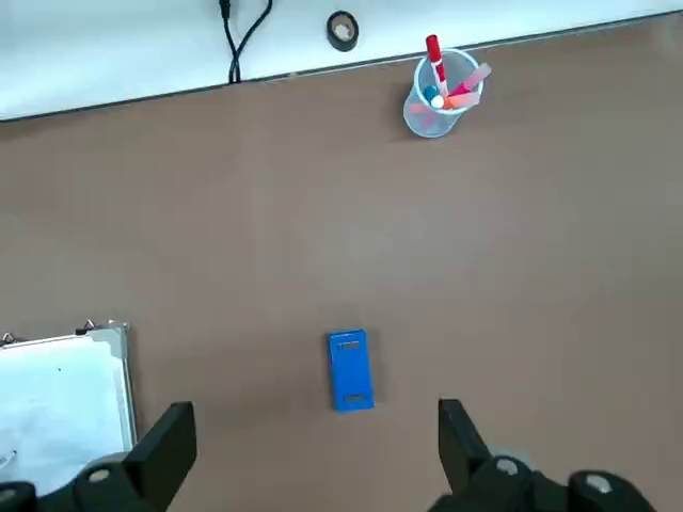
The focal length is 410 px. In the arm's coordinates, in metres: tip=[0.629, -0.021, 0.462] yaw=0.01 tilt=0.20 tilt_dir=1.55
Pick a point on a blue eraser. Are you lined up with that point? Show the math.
Blue eraser: at (349, 357)
Where the gripper would land: (336, 319)
Offset right in the picture ~ 0.019 m
Offset up in the picture ~ -0.049 m
Picture right, in the arm's axes = (cos(yaw), sin(yaw)) = (cos(0.01), sin(0.01)) = (1.000, 0.010)
Picture up, in the arm's axes = (-sin(yaw), cos(yaw)) = (-0.010, 1.000)
Move = offset right * picture right + offset up * picture up = 0.019 * (1.000, 0.010) + (-0.049) * (-0.010, 1.000) = (0.019, -0.049) m
Goal = tip + move = (0.629, -0.021) + (0.019, -0.049) = (0.648, -0.070) m
Length of the move = sqrt(0.019**2 + (-0.049)**2) = 0.053 m
Lined up (within 0.02 m)? 0.053 >= 0.02, so no
